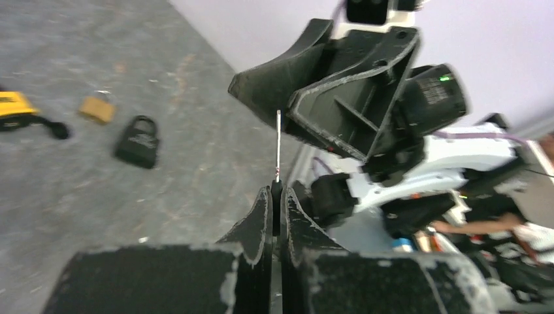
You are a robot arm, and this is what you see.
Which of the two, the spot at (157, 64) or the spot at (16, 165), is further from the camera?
The spot at (157, 64)
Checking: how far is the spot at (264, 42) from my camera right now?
69.7 cm
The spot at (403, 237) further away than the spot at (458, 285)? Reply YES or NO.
YES
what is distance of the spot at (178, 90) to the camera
53.9 cm
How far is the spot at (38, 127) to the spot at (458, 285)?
45.3 cm
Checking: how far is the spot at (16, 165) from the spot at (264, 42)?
54.6 cm
